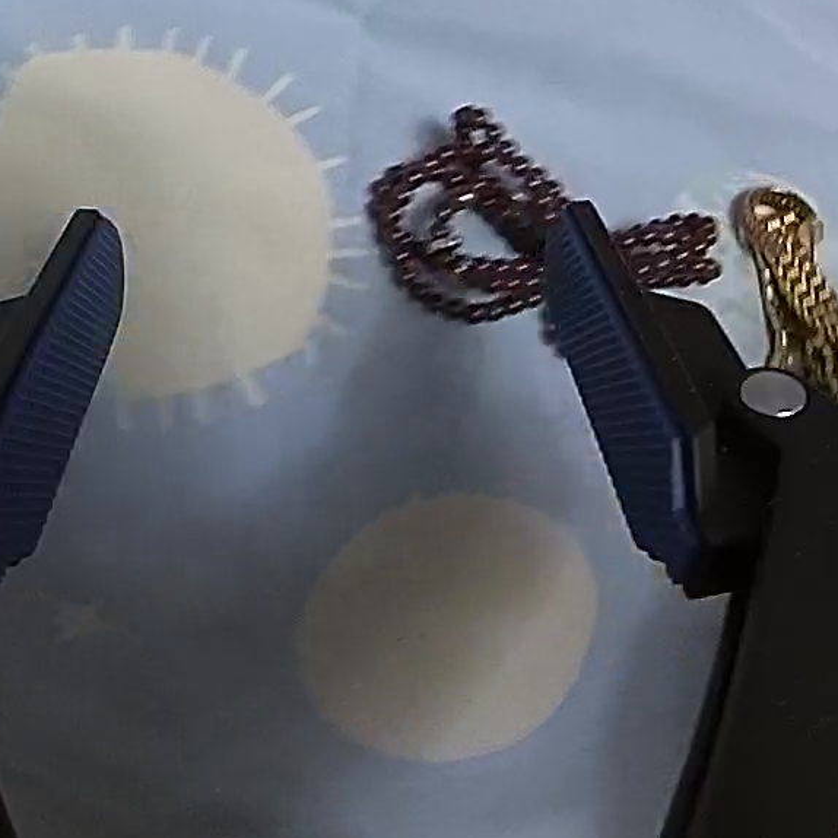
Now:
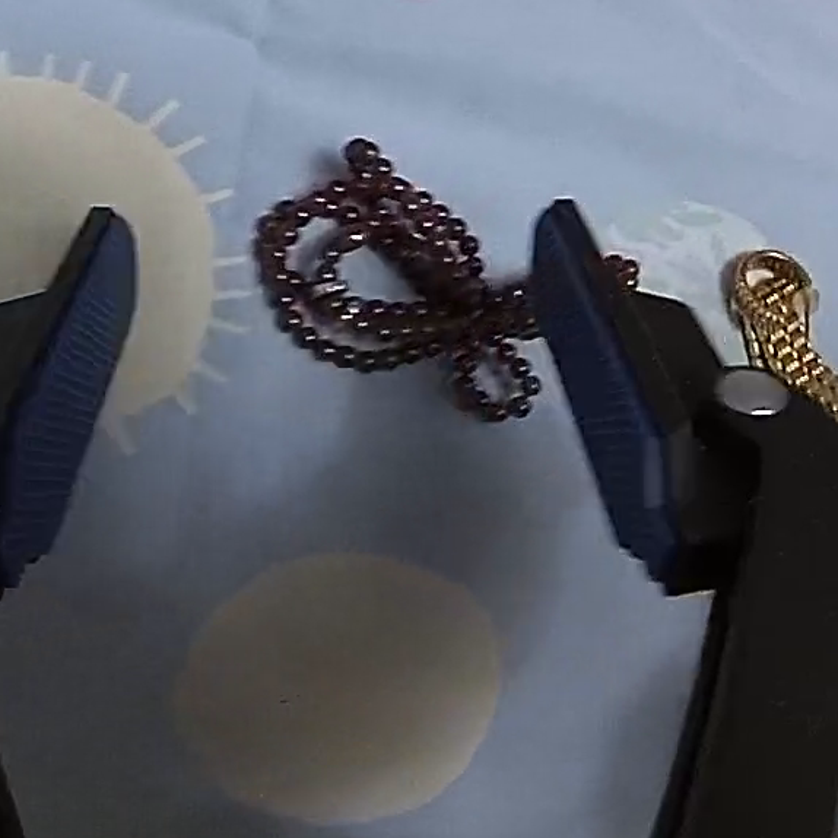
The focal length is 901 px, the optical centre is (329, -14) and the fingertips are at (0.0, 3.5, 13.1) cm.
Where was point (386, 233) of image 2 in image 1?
[489, 194]
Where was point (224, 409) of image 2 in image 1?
[344, 360]
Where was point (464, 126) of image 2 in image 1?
[554, 97]
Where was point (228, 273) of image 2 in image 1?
[344, 233]
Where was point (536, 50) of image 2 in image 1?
[614, 29]
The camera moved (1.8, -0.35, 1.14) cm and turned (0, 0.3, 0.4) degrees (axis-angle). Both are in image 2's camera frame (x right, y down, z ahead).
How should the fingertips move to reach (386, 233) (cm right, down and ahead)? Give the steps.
Match in image 1: (489, 194)
Lens distortion: small
Without the rotation = (489, 194) rotated by (0, -0.3, -0.4) degrees = (486, 193)
Shift in x = 486 − 386 = 100 px
Pixels from centre = 486 − 329 = 157 px
Depth = (focal length × move right − pixels from centre × move ahead) / shift = (901 × 1.8 − 157 × 1.14) / 100 = (1621.8 − 178.98) / 100 = 1442.82 / 100 = 14.4 cm
Right of the camera = (x − centre x) × depth / focal length = (386 − 329) × 14.4 / 901 = 0.9 cm
Down from the camera = (y − centre y) × depth / focal length = (233 − (-14)) × 14.4 / 901 = 3.9 cm
From the fingertips = (right, down, depth) − fingertips = (0.9, 3.9, 14.4) − (0.0, 3.5, 13.1) = (0.9, 0.4, 1.3) cm
Between the fingers? maybe
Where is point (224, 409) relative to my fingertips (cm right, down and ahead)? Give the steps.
Match in image 1: (344, 360)
Lens distortion: too large to triangulate
Depth ≈ 12.5 cm
Right of the camera ≈ -1.6 cm
Down from the camera ≈ 6.4 cm
From the fingertips = (right, down, depth) − fingertips = (-1.6, 6.4, 12.5) − (0.0, 3.5, 13.1) = (-1.6, 2.9, -0.6) cm
Between the fingers? no
